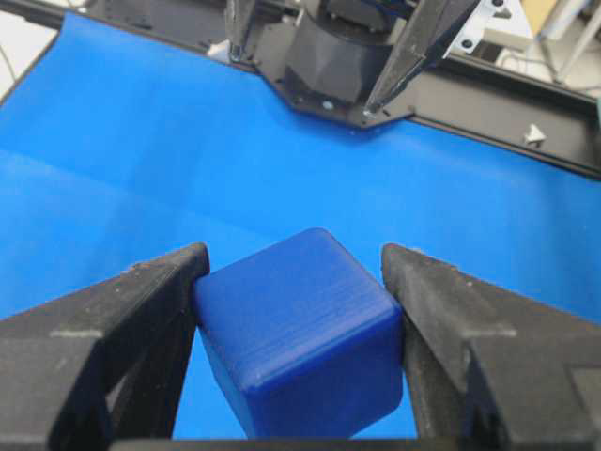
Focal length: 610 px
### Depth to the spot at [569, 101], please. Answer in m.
0.845 meters, roughly.

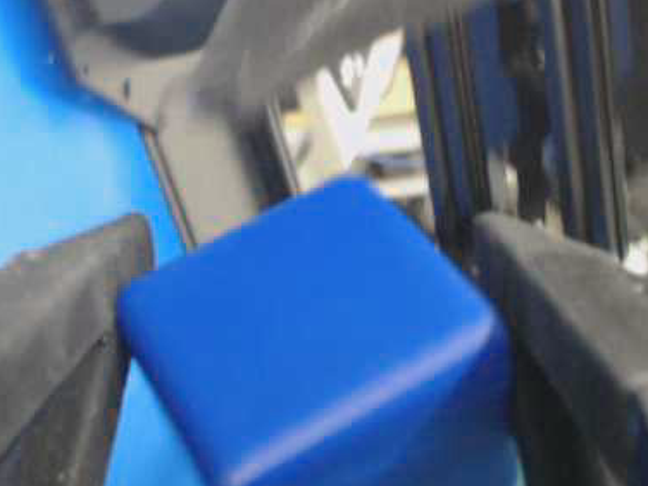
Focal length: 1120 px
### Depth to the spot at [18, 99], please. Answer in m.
0.552 meters, roughly.

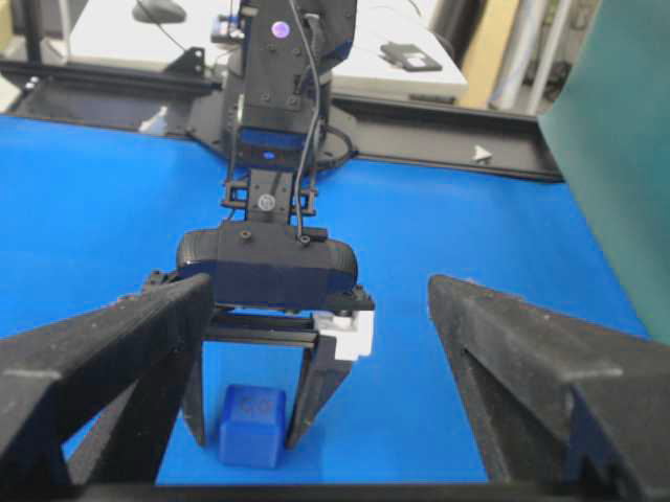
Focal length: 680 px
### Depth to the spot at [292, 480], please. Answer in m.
0.454 meters, roughly.

